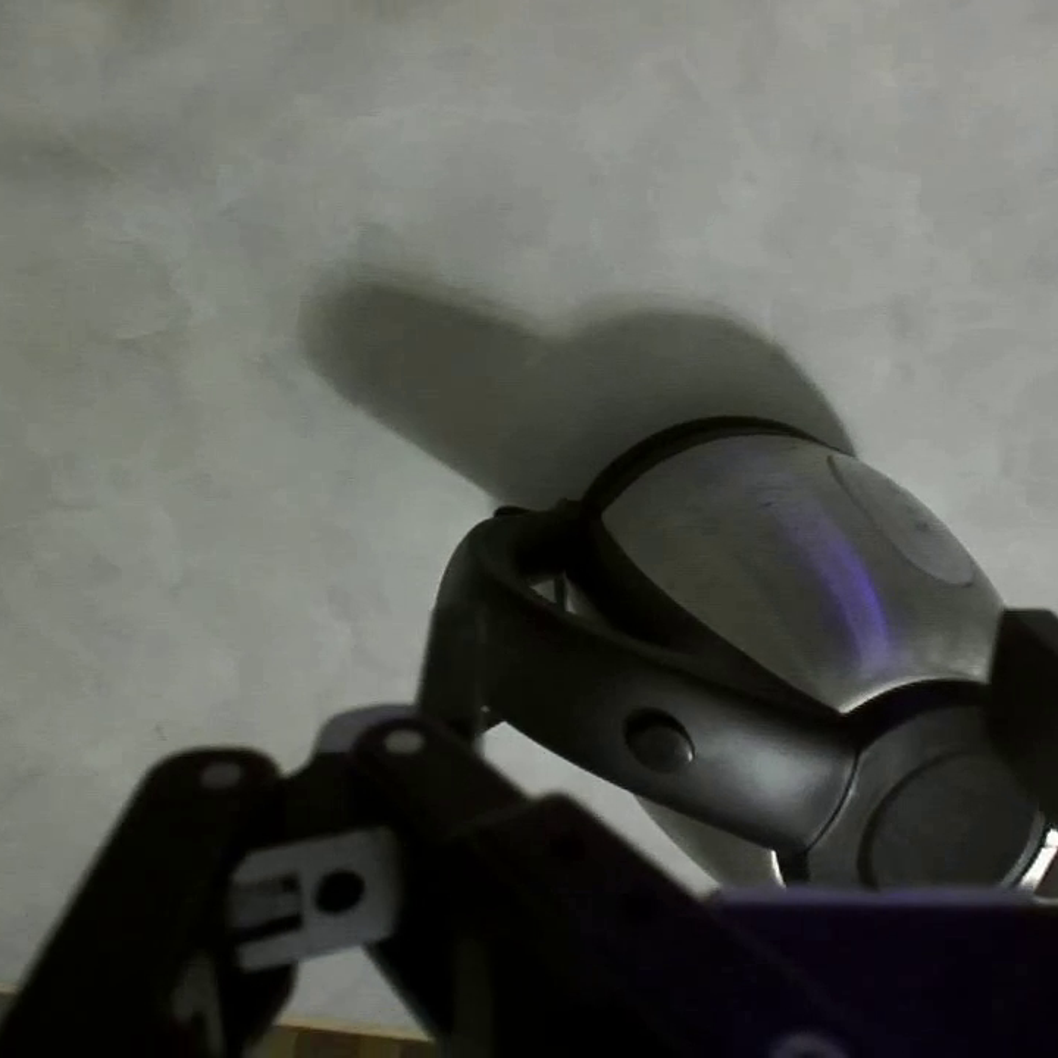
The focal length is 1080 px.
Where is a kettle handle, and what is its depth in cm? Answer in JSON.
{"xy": [725, 747], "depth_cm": 28.5}
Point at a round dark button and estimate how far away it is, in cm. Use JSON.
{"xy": [653, 732], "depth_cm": 28.4}
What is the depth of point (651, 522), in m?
0.41
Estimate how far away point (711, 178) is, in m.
0.47
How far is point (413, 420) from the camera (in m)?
0.48
